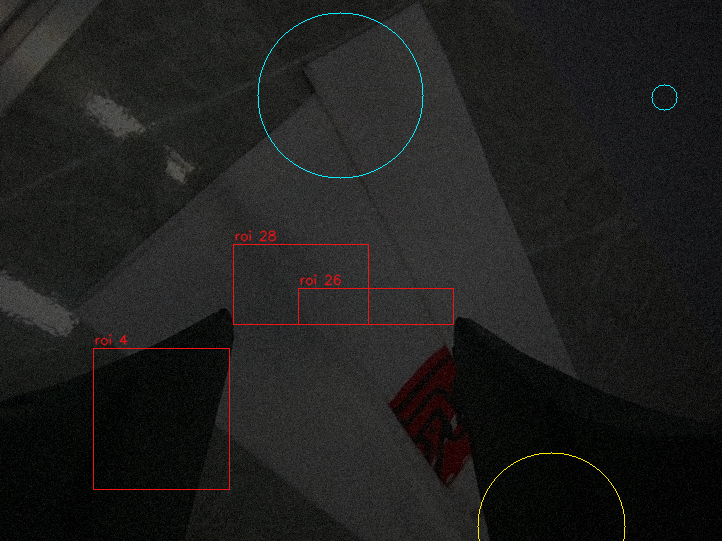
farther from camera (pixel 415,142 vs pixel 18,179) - pixel 415,142
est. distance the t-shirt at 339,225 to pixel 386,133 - 0.072 meters
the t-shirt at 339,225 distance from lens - 0.309 meters
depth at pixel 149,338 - 0.271 meters
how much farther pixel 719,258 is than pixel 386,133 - 0.124 meters
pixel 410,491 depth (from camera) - 0.401 meters
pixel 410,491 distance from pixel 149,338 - 0.271 meters
